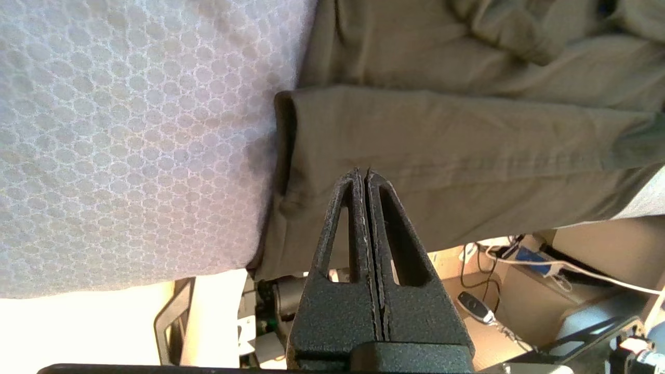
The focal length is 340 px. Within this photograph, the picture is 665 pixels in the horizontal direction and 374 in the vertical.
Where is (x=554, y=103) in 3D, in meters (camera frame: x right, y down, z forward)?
(0.184, -0.073, 0.276)

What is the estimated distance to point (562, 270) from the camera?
1.249 metres

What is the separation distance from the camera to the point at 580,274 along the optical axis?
121.3 centimetres

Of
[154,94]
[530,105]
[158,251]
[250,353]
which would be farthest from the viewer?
[250,353]

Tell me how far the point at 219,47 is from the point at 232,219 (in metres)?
0.095

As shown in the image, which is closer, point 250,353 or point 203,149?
point 203,149

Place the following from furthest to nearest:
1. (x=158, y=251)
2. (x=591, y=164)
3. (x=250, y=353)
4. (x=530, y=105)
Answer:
(x=250, y=353)
(x=591, y=164)
(x=530, y=105)
(x=158, y=251)

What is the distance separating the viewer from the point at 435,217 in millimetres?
279

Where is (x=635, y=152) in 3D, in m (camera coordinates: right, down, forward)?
(0.342, -0.044, 0.375)

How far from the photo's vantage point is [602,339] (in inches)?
17.92

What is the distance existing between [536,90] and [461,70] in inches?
3.47

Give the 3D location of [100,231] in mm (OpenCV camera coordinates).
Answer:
(-116, 20, 168)

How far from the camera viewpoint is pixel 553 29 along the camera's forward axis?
25.0cm

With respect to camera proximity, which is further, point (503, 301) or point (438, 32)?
point (503, 301)

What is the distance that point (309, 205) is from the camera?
6.73 inches

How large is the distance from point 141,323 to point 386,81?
0.569 meters

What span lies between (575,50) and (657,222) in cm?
106.0

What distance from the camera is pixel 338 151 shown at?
181 millimetres

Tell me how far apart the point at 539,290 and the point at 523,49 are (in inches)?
49.79

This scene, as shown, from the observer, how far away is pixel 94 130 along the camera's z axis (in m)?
0.143

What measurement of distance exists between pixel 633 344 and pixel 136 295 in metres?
0.747

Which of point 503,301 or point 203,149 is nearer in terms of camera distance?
point 203,149

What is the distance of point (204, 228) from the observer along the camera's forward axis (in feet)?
0.630
